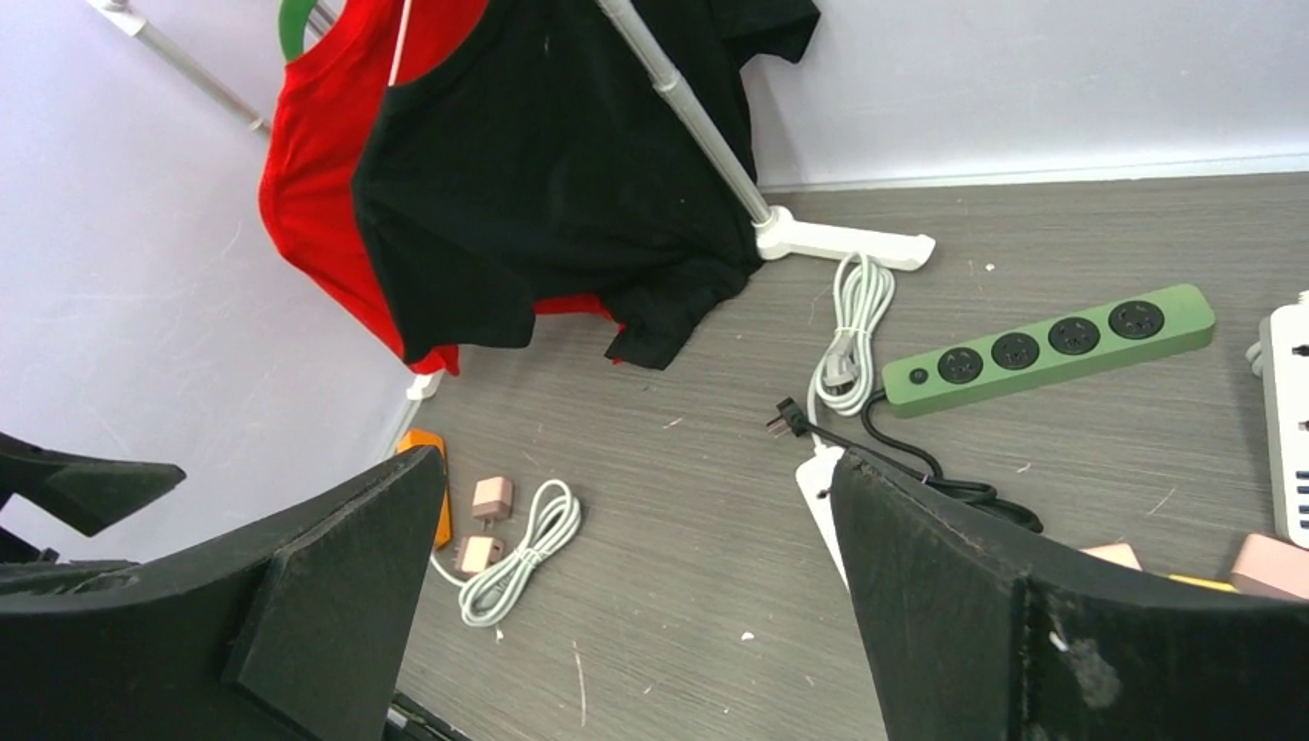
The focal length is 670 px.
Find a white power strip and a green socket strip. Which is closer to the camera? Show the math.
White power strip: at (1278, 355), depth ~ 43.9 cm
Green socket strip: at (1156, 324), depth ~ 52.3 cm
Comparison: 43.9 < 52.3
Closer to the camera: white power strip
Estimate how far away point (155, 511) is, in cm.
78.8
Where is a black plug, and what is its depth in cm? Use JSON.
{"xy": [788, 417], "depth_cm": 64.6}
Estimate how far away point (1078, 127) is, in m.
0.62
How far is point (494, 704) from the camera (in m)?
0.67
